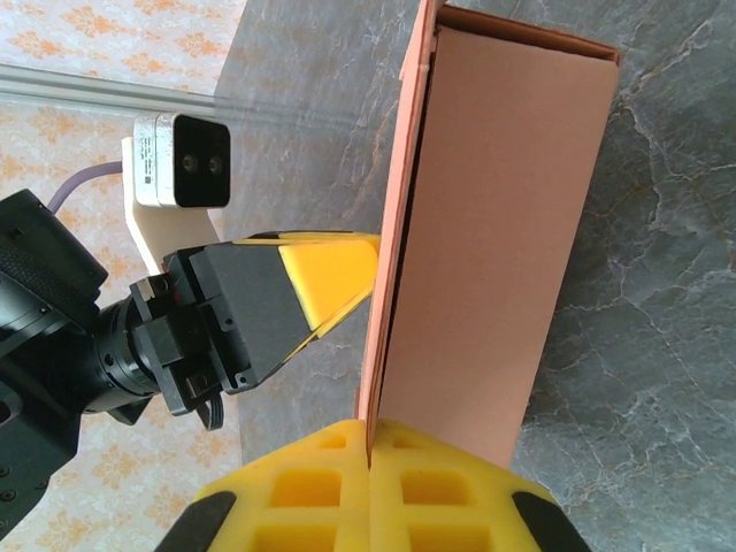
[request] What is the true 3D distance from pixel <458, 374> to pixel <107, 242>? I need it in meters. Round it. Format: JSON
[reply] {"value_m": 0.70}
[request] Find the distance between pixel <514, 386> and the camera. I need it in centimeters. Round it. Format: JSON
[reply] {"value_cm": 11}
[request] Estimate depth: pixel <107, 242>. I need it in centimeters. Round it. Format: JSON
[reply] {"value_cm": 66}
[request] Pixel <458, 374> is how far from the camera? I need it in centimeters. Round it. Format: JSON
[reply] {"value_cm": 11}
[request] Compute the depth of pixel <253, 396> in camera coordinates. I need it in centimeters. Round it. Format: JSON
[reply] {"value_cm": 56}
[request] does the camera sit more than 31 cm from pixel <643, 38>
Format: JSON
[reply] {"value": false}
